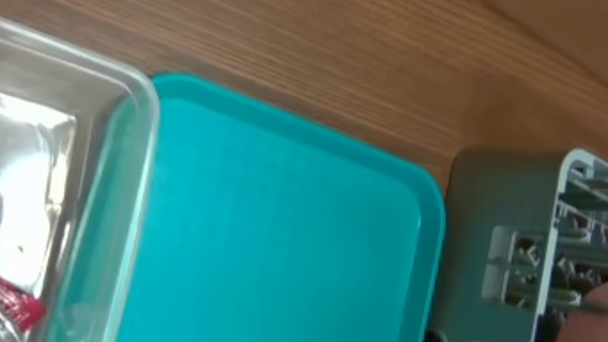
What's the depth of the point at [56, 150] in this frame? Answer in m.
0.340
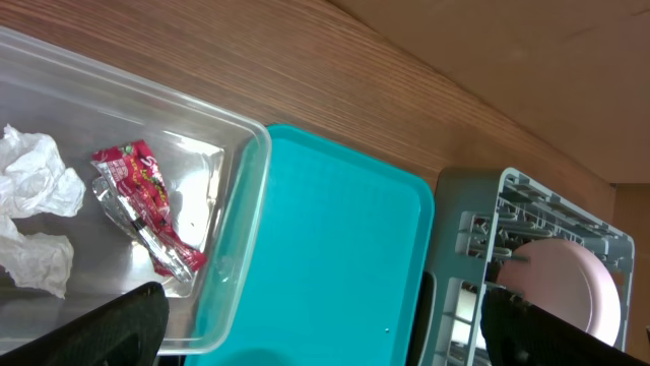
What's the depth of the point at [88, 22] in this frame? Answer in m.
0.304
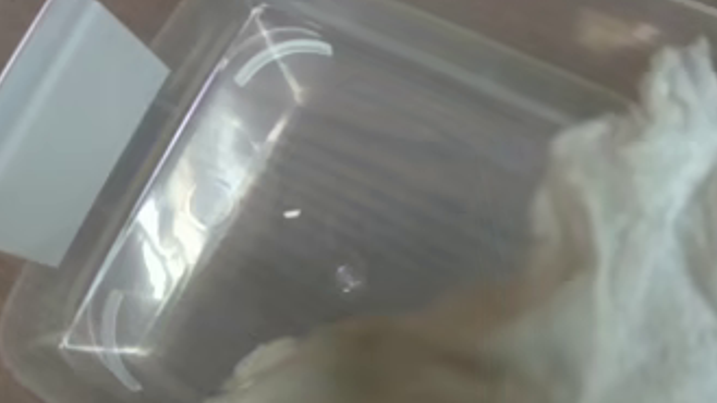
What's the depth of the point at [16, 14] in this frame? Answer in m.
0.188
